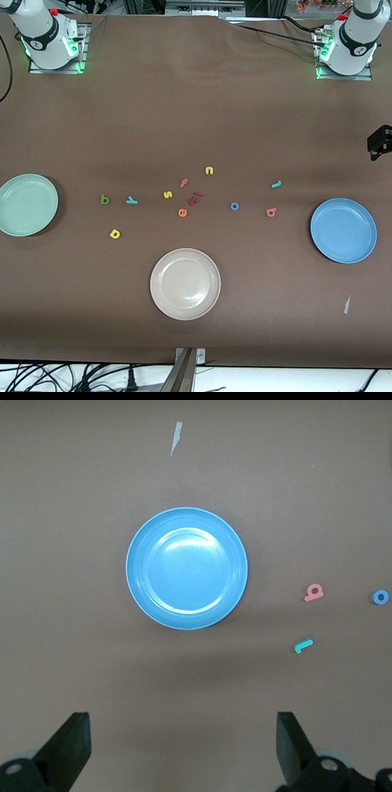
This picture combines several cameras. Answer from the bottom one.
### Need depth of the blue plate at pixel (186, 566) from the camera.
53.1 centimetres from the camera.

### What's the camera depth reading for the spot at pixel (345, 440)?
49.4 centimetres.

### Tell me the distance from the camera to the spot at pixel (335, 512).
Looks like 50.9 centimetres.

